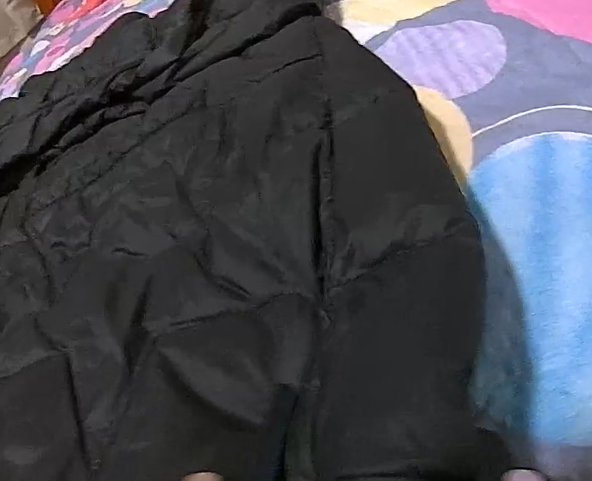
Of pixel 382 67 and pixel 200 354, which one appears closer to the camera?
pixel 200 354

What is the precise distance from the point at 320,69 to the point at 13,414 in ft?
0.693

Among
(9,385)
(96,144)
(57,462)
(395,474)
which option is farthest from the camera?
(96,144)

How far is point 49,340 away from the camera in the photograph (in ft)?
0.583

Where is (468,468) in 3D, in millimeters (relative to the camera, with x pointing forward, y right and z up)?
(75, 32, -43)

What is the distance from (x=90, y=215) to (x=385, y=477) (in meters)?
0.208

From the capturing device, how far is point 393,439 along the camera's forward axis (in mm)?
81

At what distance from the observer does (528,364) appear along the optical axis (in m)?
0.111

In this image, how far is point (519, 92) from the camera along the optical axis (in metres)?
0.177

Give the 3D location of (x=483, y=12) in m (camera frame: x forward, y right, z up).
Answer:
(0.230, 0.105, 0.139)

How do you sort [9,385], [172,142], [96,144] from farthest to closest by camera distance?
[96,144] → [172,142] → [9,385]

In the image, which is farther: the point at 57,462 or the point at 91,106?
the point at 91,106

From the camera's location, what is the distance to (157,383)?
141 mm

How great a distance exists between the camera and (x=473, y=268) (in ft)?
0.381

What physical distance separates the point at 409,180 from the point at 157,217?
111 mm

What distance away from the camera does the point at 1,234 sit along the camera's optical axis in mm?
264

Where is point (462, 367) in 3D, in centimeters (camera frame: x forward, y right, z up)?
(9.6, 3.7, -2.9)

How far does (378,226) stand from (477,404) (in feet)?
0.194

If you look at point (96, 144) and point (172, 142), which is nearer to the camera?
point (172, 142)

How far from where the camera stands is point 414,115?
16.5 cm

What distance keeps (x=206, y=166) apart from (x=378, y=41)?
130 mm

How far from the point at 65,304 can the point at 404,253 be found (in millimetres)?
151

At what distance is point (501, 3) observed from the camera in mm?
230
